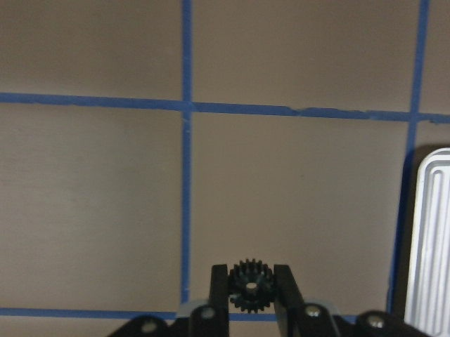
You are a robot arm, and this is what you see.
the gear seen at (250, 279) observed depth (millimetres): 141
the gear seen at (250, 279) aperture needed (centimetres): 1.9
